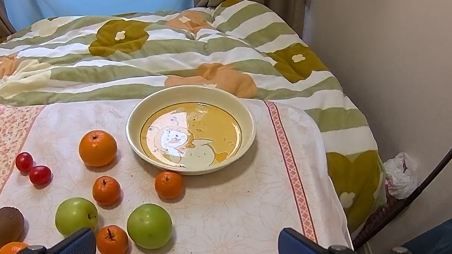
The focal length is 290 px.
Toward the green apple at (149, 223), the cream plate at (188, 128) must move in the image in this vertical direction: down.
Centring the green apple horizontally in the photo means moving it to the right.
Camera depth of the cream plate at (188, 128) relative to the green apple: farther.
